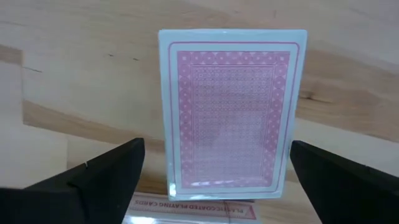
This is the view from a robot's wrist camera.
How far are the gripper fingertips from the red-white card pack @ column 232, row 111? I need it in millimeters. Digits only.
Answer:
23
